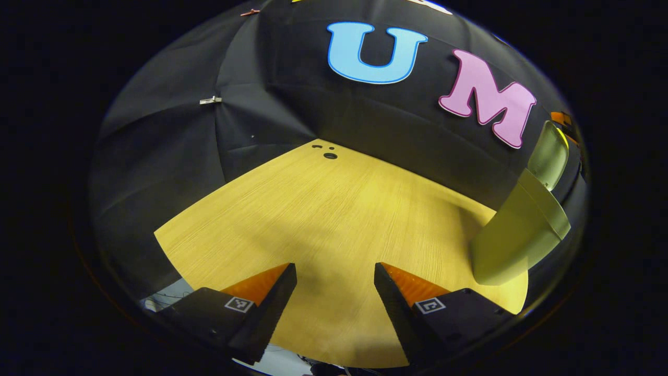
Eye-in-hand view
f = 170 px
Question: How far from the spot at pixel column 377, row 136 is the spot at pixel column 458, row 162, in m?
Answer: 0.334

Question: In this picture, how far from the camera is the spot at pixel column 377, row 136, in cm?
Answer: 57.7

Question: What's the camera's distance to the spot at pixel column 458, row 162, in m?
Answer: 0.488

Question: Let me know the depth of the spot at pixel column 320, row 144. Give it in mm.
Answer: 739

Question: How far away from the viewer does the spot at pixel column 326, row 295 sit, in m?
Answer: 0.225

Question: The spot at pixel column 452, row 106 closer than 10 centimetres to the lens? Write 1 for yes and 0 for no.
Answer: 0

